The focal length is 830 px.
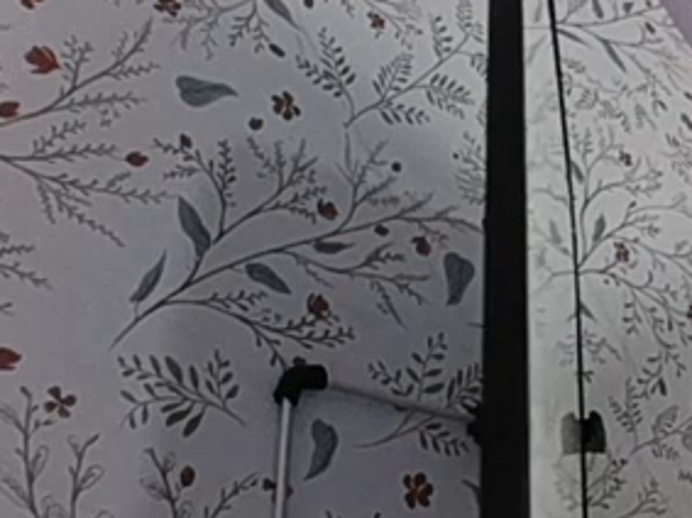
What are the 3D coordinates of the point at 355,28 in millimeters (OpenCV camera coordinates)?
(3, -135, 478)

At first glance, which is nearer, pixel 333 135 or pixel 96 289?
pixel 96 289

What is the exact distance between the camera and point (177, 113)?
383 mm

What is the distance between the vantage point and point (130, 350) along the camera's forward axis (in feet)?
1.051

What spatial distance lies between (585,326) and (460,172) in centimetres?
11.4

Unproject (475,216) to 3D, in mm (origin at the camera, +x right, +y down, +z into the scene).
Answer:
(72, -24, 458)

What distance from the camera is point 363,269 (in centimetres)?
39.9

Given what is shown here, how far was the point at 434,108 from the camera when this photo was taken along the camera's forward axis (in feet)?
1.578

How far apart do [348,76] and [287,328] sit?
0.162 metres

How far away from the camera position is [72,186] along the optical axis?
1.108ft

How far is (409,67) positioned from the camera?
488 millimetres

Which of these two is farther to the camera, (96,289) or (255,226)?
(255,226)

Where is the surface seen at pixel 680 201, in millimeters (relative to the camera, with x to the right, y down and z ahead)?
(250, -44, 589)

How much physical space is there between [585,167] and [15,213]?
1.202 ft

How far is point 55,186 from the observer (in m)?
0.334

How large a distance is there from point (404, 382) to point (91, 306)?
147 millimetres

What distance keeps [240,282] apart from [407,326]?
86 millimetres

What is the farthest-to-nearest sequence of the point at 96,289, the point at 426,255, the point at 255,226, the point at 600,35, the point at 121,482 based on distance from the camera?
the point at 600,35, the point at 426,255, the point at 255,226, the point at 96,289, the point at 121,482

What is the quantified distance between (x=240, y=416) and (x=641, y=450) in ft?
0.792

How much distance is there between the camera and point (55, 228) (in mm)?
326

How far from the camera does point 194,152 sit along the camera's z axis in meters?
0.378

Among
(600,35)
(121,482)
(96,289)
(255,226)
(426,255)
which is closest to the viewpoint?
(121,482)

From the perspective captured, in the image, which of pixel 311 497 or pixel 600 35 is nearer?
pixel 311 497
